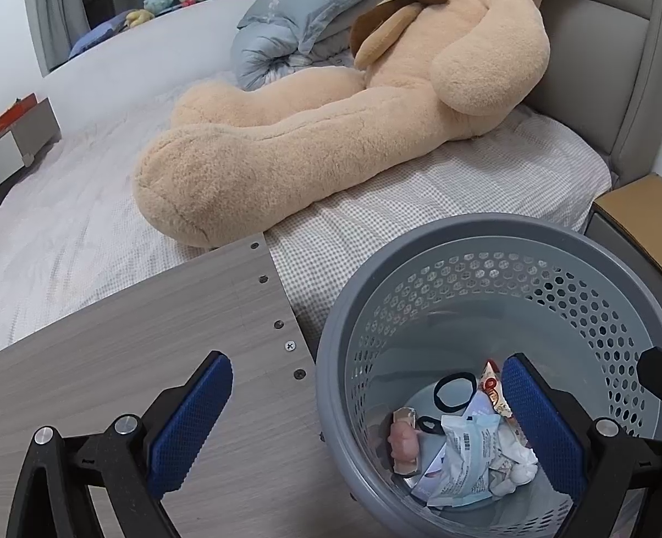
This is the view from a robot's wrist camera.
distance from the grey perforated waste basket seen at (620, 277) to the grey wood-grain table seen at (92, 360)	47.2 cm
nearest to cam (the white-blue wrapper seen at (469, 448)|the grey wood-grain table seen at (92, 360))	The grey wood-grain table
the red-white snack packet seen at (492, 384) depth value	35.4 cm
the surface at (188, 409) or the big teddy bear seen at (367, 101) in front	The surface at (188, 409)
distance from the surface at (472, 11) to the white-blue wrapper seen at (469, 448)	71.9 cm
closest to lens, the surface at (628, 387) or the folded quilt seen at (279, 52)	The surface at (628, 387)
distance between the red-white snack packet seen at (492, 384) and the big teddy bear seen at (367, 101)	46.6 cm
